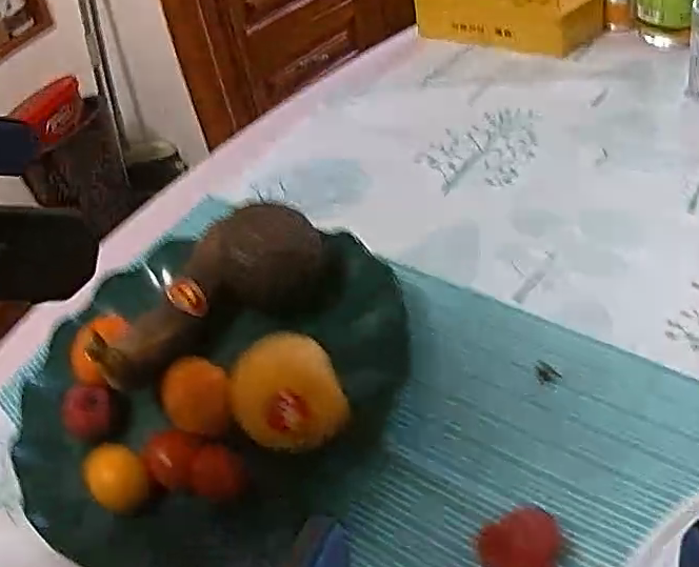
Point (128, 80) is further than point (526, 59) by how much, in mm?
=> 919 mm
Point (144, 243) is further than point (383, 453) by how much, in mm?
=> 191 mm
Point (551, 224) is further than point (597, 344) by how much, in mm?
=> 78 mm
How far off is point (374, 193) from whoever took this picture, in mm?
=> 461 mm
